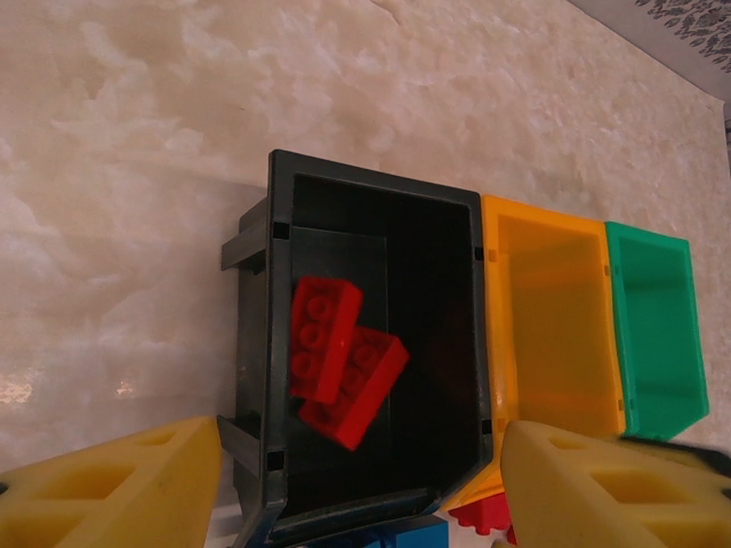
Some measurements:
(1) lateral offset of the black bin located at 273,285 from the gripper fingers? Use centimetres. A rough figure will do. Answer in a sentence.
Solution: Laterally, the black bin located at 273,285 lies away from the gripper tips by 3 centimeters left.
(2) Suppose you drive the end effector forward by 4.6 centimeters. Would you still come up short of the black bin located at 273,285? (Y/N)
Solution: Y
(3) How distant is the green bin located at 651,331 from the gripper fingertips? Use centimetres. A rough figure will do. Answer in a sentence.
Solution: The Euclidean distance from the gripper fingertips to the green bin located at 651,331 is 38 centimeters.
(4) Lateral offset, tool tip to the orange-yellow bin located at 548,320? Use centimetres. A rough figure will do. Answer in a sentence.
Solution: Taken left-right from the claw, the orange-yellow bin located at 548,320 is located 14 centimeters right.
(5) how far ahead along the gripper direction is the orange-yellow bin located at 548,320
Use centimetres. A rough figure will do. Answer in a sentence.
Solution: The axial distance from the jaws to the orange-yellow bin located at 548,320 is 22 centimeters.
